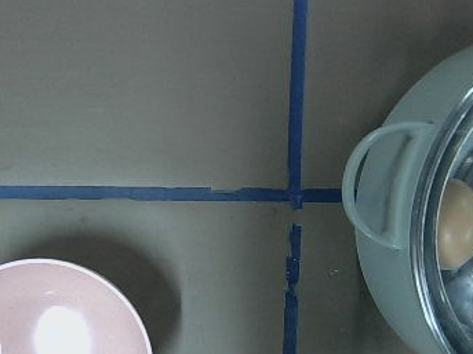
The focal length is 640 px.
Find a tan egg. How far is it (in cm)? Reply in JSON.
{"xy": [461, 216], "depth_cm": 39.8}
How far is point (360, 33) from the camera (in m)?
0.460
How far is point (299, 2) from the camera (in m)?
0.458
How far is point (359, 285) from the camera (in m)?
0.487
